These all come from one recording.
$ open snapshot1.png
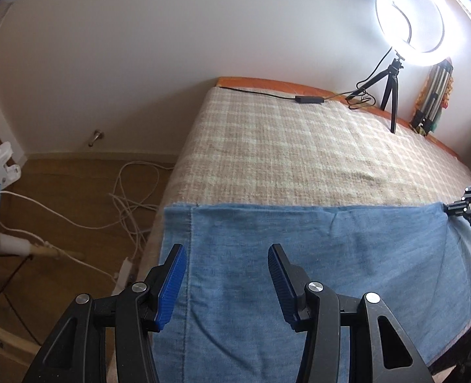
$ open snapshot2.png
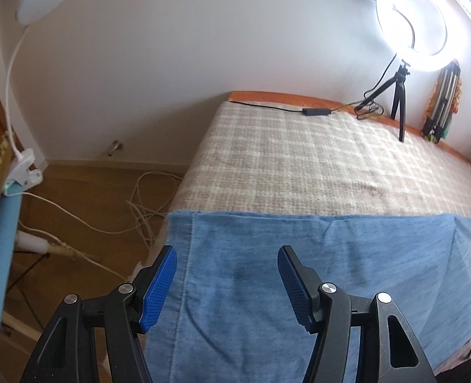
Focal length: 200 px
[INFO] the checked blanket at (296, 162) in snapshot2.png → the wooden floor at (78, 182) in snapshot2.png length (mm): 934
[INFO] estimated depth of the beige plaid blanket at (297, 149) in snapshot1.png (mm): 268
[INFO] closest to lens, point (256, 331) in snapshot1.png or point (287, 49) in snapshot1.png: point (256, 331) in snapshot1.png
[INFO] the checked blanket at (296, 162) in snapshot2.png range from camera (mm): 279
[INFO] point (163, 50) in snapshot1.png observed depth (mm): 391
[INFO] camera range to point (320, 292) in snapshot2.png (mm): 69
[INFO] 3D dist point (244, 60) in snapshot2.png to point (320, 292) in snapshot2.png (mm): 510
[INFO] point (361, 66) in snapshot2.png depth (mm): 363
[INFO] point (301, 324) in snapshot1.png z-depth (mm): 63
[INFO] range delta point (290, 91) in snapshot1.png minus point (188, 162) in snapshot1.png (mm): 167
